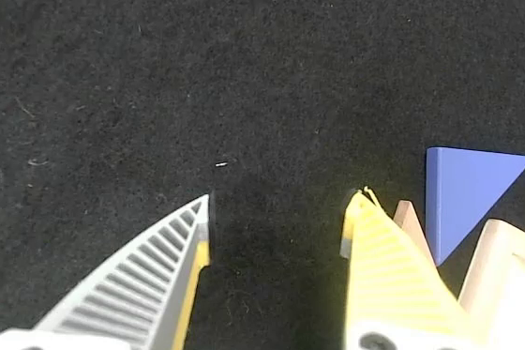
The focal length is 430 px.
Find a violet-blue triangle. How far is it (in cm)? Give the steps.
Pixel: (462, 190)
Edges: (426, 160), (487, 213)
Apparent size = √((487 − 426)² + (213 − 160)²) = 81 px
Actual size ≈ 3.2 cm
Distance = focal length × actual size / apparent size = 430 × 3.2 / 81 = 17.0 cm
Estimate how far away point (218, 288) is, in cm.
15.3
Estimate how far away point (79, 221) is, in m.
0.145
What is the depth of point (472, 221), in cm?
17.2
